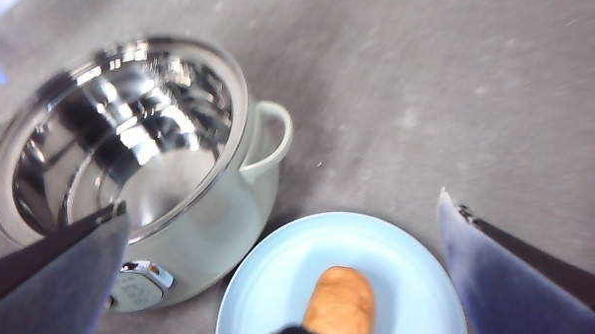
Measured from the fingertips, the plate at (x=260, y=306) is 30 cm away.
